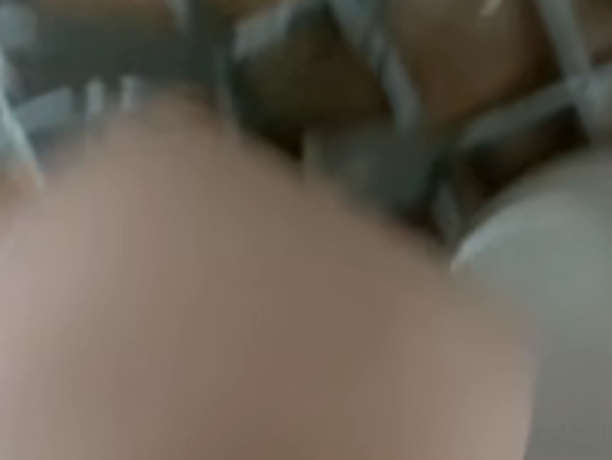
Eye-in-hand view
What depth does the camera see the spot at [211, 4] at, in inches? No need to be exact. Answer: Relative to the camera, the spot at [211, 4] sits at a depth of 9 in.
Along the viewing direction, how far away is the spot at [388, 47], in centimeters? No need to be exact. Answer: The camera sees the spot at [388, 47] at a depth of 22 cm.
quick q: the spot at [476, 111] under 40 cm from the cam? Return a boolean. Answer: true
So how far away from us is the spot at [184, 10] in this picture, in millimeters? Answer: The spot at [184, 10] is at a depth of 228 mm.
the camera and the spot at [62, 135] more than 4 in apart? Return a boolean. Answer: true
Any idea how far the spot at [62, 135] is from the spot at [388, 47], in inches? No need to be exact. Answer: The spot at [62, 135] and the spot at [388, 47] sit about 3 in from each other.
